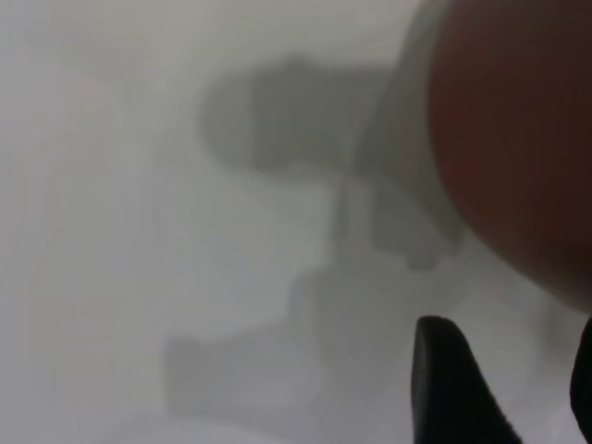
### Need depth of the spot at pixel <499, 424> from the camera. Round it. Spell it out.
Three inches.

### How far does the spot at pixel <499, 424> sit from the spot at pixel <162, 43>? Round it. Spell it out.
Six inches.

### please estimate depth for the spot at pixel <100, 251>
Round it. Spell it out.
Seven inches.

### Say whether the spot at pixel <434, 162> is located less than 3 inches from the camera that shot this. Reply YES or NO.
NO.

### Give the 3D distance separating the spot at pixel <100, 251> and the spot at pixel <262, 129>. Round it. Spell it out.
Three inches.

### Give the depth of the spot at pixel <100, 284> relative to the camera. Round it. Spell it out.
Seven inches.

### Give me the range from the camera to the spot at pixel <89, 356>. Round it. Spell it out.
Eight inches.

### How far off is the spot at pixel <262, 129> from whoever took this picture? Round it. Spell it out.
Seven inches.

